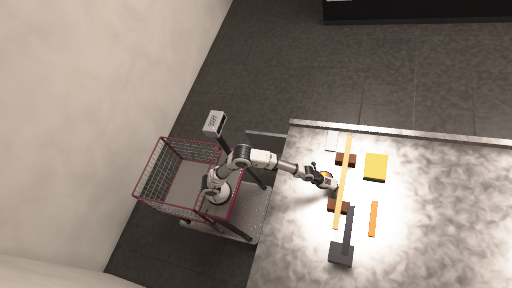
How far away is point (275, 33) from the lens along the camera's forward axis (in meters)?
3.947

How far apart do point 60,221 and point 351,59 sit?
3.320m

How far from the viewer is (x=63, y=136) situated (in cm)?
228.2

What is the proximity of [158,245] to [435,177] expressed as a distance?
7.970 ft

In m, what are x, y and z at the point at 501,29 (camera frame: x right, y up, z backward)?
(2.620, 1.222, -3.088)

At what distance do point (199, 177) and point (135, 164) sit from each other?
972 mm

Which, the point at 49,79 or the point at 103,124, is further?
the point at 103,124

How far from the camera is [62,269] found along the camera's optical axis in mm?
2097

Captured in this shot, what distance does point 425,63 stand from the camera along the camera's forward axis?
311.0 centimetres

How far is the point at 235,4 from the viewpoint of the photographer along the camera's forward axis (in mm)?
4518

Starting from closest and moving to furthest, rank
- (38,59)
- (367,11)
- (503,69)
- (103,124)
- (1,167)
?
(1,167) → (38,59) → (103,124) → (503,69) → (367,11)

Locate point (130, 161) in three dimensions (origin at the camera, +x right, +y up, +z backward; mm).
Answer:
(-1291, -180, -2977)

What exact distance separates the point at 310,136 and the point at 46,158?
1966 millimetres

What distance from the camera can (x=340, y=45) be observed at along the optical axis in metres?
3.543

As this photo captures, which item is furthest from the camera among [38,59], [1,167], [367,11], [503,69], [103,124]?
[367,11]

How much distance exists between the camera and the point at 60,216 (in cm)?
234.1

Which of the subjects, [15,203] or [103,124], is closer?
[15,203]

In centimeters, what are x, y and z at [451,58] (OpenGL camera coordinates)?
(206.8, 90.5, -306.1)

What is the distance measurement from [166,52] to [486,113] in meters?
3.291

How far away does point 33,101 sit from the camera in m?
2.046

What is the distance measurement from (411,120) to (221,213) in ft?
6.852

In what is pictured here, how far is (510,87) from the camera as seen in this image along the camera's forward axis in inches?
107.90
